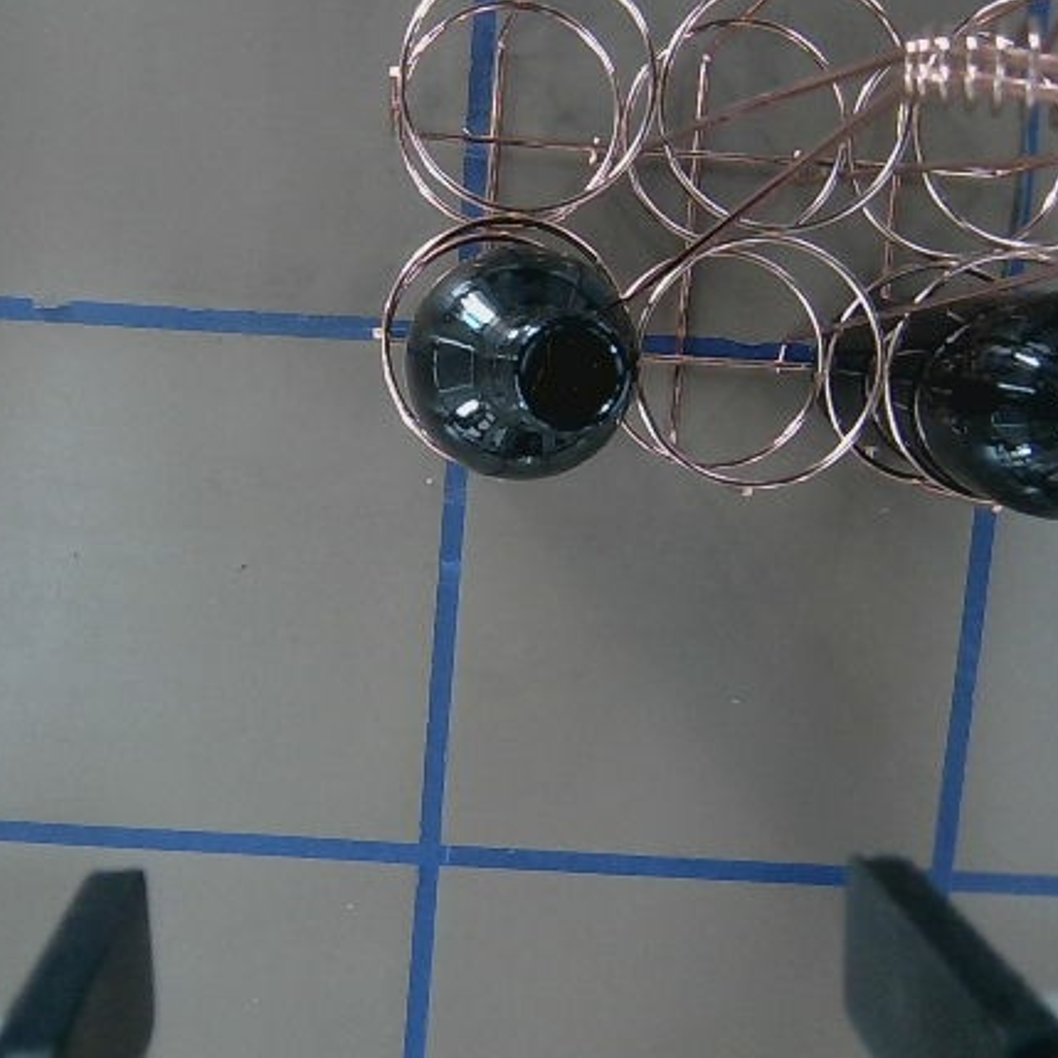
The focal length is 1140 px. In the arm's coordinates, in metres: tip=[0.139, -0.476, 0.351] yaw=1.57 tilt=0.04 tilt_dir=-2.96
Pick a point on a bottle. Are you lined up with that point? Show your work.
Bottle: pixel (524, 353)
Where the gripper would land: (440, 553)
Offset right in the image: about 0.014 m
Offset up in the image: about 0.079 m
Image right, in the arm's axes = (cos(yaw), sin(yaw)) = (cos(1.57), sin(1.57)) = (0.001, 1.000)
Image up, in the arm's axes = (-sin(yaw), cos(yaw)) = (-1.000, 0.001)
Move = offset right * image right + offset up * image up = 0.014 * (0.001, 1.000) + 0.079 * (-1.000, 0.001) = (-0.079, 0.014) m
Target = tip + move = (0.139, -0.476) + (-0.079, 0.014) = (0.060, -0.462) m
Length of the move = sqrt((-0.079)^2 + 0.014^2) = 0.080 m
Lined up (within 0.02 m)? 0.080 >= 0.02, so no
